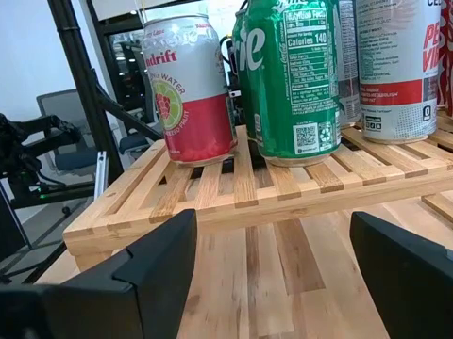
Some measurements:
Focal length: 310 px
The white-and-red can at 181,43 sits 7 inches from the gripper's fingertips.
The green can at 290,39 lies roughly 5 inches from the fingertips.
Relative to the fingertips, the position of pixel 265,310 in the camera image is lower.
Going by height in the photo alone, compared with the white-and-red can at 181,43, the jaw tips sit lower.
